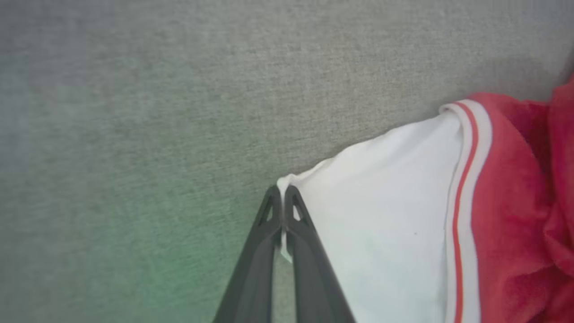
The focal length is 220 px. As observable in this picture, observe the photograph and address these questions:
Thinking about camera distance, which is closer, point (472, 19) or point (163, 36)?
point (163, 36)

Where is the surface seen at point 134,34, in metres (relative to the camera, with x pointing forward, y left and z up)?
(0.090, 0.063, 0.050)

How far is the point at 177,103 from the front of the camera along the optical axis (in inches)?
3.72

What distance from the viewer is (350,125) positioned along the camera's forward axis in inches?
4.42

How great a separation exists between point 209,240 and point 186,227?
0.012m

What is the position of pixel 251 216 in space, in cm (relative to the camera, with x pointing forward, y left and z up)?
(10.5, 1.6, -3.0)

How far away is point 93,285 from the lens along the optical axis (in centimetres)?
9.1

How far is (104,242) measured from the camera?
0.091 metres

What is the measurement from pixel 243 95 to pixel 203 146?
2.9 centimetres

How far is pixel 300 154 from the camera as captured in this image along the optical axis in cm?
10.8

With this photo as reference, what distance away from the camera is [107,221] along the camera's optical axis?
9.1cm

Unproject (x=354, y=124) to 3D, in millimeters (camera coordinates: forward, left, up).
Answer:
(113, -35, 15)

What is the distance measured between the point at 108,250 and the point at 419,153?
0.504 feet

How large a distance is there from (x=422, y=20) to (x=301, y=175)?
0.110 m

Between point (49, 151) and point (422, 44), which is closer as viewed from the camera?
point (49, 151)

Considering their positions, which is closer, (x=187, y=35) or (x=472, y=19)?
(x=187, y=35)

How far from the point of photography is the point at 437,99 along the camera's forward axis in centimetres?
12.3

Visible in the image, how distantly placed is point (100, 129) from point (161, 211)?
42 mm

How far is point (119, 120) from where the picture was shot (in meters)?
0.090

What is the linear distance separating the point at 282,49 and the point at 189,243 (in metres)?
0.099

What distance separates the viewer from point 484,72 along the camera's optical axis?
0.130m
